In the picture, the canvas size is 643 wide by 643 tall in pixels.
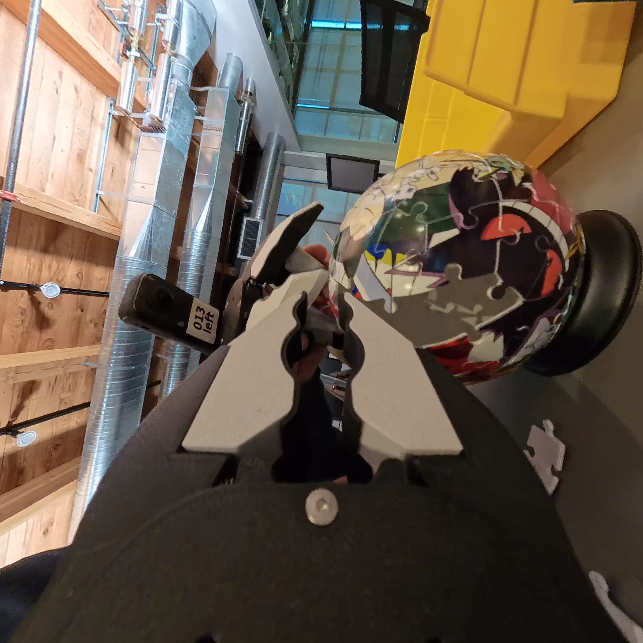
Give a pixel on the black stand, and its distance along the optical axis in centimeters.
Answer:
(605, 292), 11.8 centimeters

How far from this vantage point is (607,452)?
11.0 centimetres

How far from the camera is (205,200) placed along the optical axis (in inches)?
125.30

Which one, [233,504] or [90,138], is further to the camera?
[90,138]

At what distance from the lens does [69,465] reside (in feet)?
9.12

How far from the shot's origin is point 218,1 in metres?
2.64

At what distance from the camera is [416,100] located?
34.5cm

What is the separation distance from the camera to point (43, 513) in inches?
103.22

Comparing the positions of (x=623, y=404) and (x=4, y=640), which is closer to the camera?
(x=623, y=404)

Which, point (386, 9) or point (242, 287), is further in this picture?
point (386, 9)

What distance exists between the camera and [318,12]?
4962 millimetres

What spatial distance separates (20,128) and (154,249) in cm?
109.9

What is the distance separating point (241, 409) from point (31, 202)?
9.268 ft

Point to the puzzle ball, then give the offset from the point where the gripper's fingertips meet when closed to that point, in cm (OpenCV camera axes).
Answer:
(452,250), offset (5.0, -1.3, -4.8)

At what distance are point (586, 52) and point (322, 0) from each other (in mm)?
7468

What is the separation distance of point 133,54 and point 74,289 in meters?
2.05

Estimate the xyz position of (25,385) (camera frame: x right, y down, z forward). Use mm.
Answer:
(-2533, 552, 2309)

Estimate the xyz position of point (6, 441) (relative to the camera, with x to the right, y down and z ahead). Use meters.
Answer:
(-2.628, 1.005, 2.251)

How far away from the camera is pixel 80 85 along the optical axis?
2.28m
